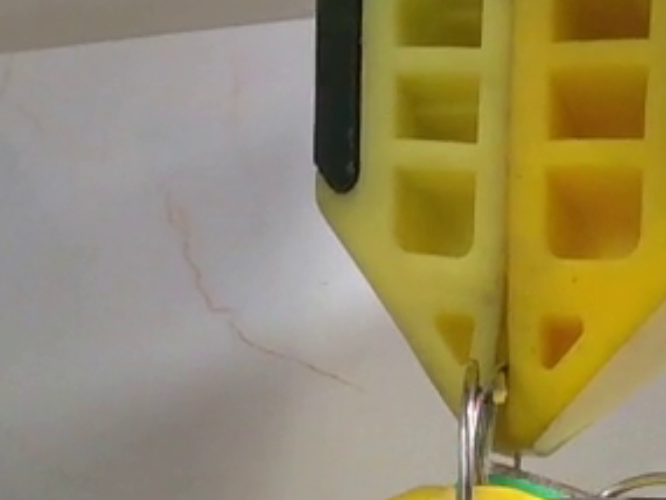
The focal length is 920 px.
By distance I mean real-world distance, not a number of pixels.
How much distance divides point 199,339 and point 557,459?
0.526ft

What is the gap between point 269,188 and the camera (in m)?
0.469

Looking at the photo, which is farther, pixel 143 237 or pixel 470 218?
pixel 143 237

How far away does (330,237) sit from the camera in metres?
0.428

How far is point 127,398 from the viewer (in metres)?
0.378

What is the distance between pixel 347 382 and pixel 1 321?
0.172 m

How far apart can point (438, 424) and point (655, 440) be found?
76 mm

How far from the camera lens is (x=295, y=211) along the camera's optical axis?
0.448m

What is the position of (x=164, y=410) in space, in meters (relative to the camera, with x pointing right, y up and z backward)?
(-0.063, -0.061, -0.368)

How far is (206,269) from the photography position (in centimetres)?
43.0

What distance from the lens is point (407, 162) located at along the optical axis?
0.107 m

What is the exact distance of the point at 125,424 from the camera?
368mm

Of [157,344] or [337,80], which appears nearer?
[337,80]

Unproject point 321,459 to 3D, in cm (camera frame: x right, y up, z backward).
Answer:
(-0.3, -7.3, -33.2)

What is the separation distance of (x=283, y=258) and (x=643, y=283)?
13.11 inches

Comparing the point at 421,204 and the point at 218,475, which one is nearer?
the point at 421,204

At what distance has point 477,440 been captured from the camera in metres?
0.097

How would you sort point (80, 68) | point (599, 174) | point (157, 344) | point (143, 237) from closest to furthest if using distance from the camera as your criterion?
point (599, 174), point (157, 344), point (143, 237), point (80, 68)

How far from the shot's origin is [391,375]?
0.355 meters

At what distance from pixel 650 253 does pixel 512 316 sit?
1.7cm

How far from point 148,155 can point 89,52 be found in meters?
0.157

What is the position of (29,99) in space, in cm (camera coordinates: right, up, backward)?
(-19.0, 9.6, -60.3)

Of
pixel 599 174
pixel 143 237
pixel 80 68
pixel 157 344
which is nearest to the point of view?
pixel 599 174
